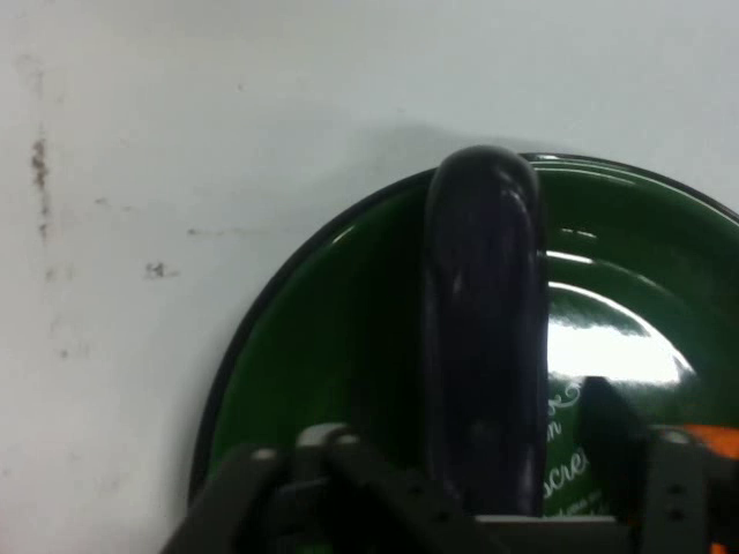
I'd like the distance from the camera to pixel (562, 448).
246mm
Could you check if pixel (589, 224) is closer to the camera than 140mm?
nope
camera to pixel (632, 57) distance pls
272mm
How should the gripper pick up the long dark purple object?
Close the fingers gently across its narrow width near the middle, since its smooth, glossy surface could slip.
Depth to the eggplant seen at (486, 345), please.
195mm
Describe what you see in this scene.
A long, dark purple, glossy object that looks like an eggplant lies across a green dish with a dark rim. The dish rests on a scuffed white surface and reflects a bright light. Dark gripper parts are visible along the bottom of the view, with a bit of orange at the lower right.
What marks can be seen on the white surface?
The white surface has some small dark smudges and scuffs on its left side.
